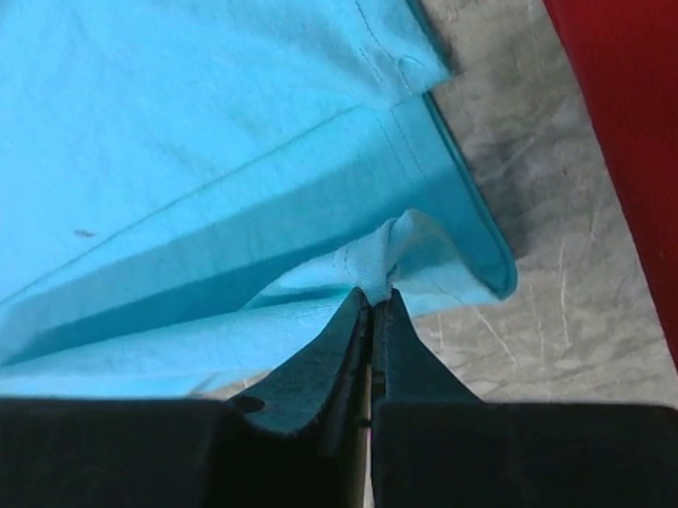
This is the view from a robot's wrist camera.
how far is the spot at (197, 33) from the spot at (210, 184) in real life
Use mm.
58
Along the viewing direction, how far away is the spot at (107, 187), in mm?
246
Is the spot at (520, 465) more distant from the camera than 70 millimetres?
nope
